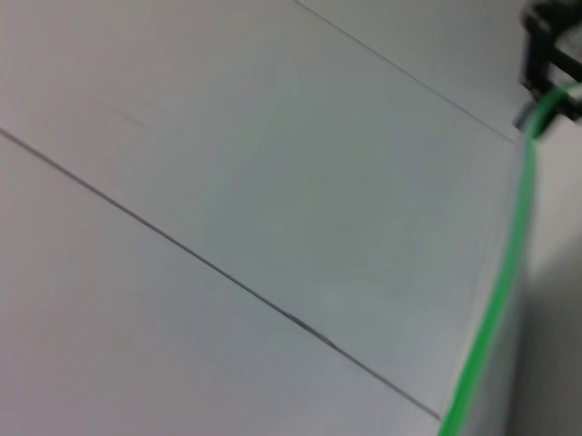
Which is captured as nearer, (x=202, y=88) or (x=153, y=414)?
(x=153, y=414)

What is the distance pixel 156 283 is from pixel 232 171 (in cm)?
13.3

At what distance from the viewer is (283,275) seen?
49.1cm

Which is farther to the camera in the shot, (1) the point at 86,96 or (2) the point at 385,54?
(2) the point at 385,54

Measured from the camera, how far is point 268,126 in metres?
0.558

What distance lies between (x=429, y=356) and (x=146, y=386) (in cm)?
24.9

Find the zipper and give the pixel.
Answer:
[496,300]

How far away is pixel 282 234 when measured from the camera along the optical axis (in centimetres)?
51.0

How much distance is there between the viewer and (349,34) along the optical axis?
66.1 centimetres

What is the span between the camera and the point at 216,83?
1.832 feet

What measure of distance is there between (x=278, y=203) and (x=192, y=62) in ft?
0.560

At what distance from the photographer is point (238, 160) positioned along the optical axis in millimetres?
528

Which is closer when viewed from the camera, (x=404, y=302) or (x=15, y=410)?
(x=15, y=410)

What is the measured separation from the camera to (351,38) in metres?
0.657

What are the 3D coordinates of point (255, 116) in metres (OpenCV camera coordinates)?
(-0.029, -0.105, 0.558)

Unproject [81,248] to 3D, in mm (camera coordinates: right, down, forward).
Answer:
(-161, 22, 441)

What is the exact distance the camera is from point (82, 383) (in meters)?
0.400

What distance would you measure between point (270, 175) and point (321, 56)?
180 mm
